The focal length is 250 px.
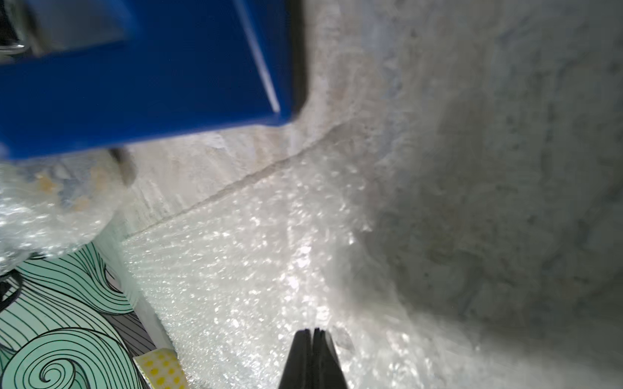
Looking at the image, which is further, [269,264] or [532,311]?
[269,264]

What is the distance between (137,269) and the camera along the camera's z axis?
337mm

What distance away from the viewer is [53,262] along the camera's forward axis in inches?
23.63

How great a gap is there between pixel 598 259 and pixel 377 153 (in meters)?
0.053

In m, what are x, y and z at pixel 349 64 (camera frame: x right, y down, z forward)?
(0.011, -0.034, 0.071)

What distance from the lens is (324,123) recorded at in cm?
8.2

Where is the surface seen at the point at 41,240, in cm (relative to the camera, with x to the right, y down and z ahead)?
(-19.8, 3.2, 17.9)

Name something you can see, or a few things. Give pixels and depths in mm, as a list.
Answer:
- bubble wrap [255,290]: 150 mm

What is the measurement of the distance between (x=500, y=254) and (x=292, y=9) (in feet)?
0.273

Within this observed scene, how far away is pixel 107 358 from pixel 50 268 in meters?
0.255

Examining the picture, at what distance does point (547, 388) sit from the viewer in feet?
0.233

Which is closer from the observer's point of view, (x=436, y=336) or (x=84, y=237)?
(x=436, y=336)

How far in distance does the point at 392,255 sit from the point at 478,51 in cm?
5.7

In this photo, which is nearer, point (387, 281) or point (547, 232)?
point (547, 232)

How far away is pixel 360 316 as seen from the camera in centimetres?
10.4

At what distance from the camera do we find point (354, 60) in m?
0.070

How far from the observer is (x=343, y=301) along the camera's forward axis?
0.107 metres

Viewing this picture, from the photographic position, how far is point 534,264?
0.061 m
